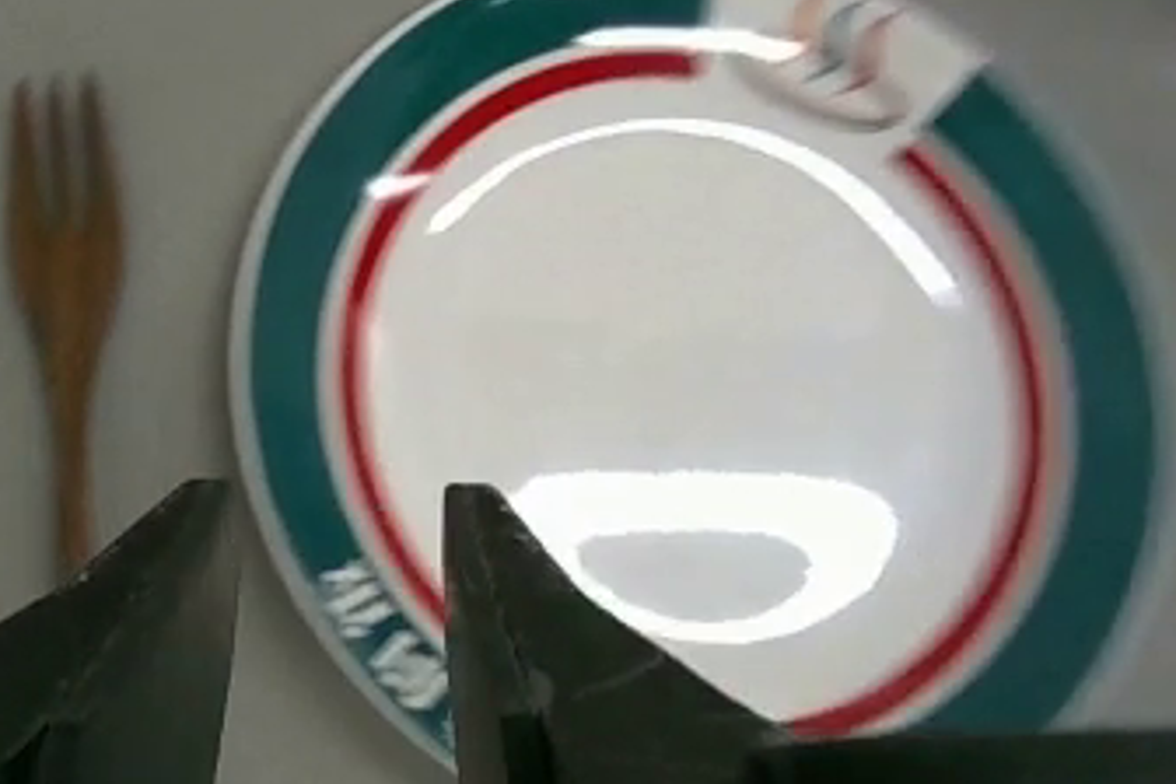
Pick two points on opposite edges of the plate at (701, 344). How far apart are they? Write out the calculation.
True span ≈ 20.2 cm
Opposite edges: (228, 375), (1143, 314)
Span in the image = √((1143 − 228)² + (375 − 314)²) = 917 px
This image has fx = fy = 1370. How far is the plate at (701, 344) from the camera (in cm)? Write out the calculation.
Depth = focal length × true span ÷ span in the image = 1370 × 20.2 ÷ 917 = 30.2 cm
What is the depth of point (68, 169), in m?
0.292
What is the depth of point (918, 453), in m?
0.303
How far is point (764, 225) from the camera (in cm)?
31.6
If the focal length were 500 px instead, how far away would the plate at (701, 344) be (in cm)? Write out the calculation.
Depth = focal length × true span ÷ span in the image = 500 × 20.2 ÷ 917 = 11.0 cm
